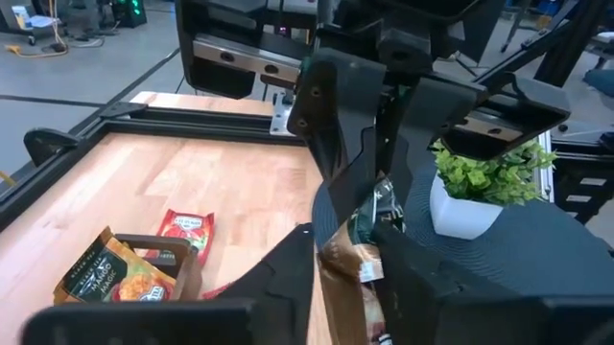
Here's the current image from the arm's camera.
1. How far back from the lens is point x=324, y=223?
15.7 in
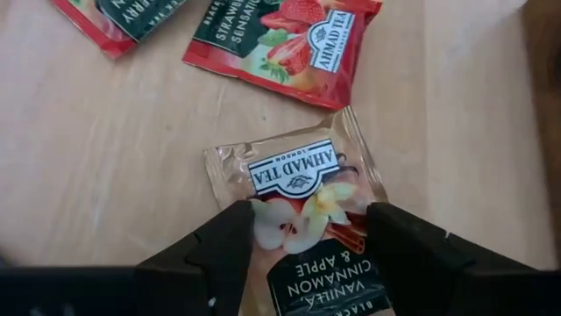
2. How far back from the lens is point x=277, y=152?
3.6 in
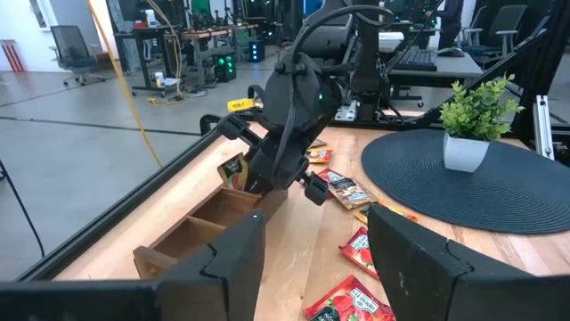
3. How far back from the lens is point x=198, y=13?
157.9 in
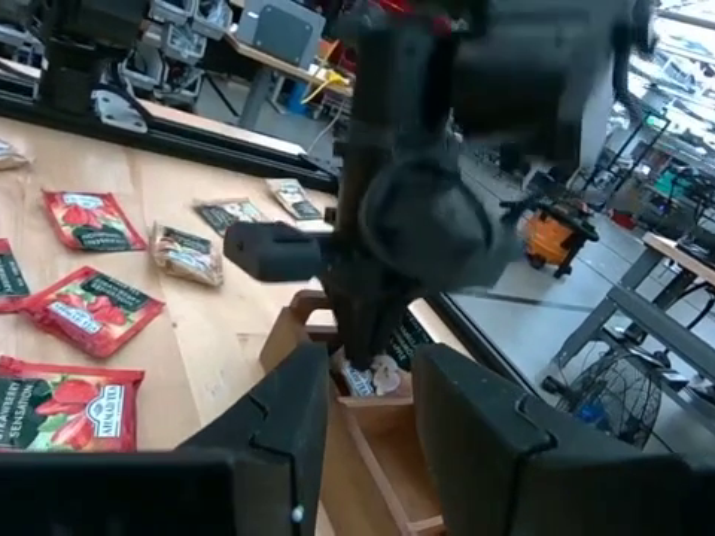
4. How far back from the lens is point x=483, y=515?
2.8 in
